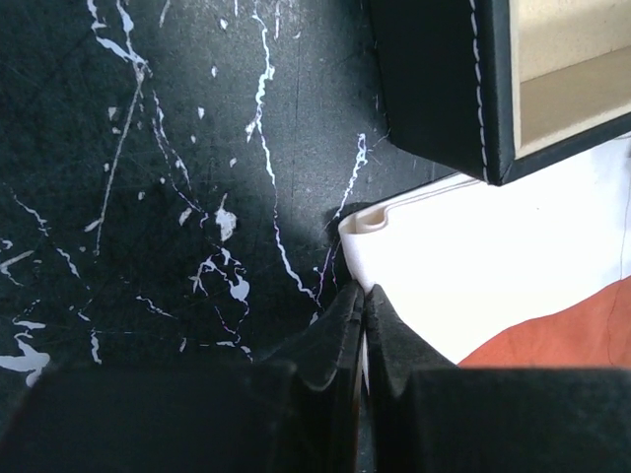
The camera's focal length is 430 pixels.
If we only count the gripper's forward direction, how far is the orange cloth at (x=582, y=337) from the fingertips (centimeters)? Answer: around 2.2 centimeters
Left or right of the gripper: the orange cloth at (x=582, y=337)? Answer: right
